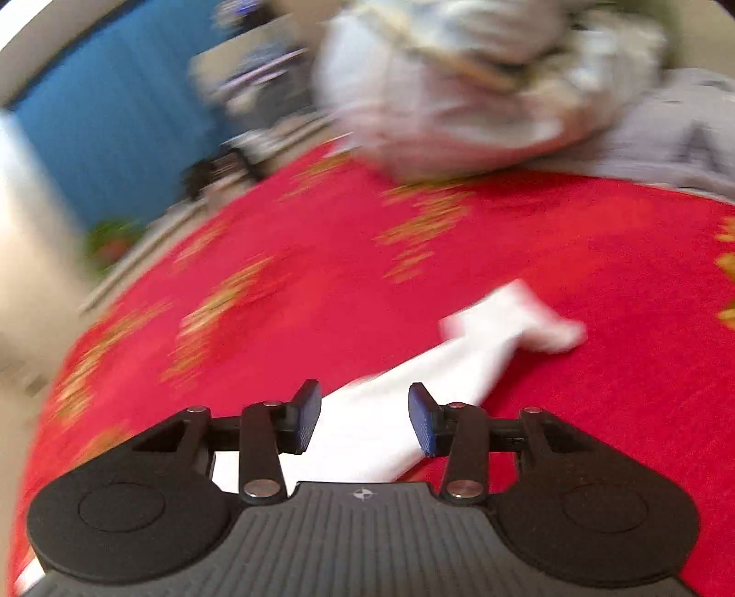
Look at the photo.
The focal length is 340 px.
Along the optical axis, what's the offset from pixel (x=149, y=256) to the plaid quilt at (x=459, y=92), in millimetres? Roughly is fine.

Around -1306 mm, I think.

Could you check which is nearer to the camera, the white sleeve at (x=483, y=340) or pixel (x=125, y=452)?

It looks like pixel (x=125, y=452) is nearer.

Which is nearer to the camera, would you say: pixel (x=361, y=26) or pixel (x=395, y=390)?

Pixel (x=395, y=390) is closer to the camera.

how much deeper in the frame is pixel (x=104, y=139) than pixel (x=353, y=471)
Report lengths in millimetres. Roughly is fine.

Pixel (x=104, y=139) sits 1441 mm further back.

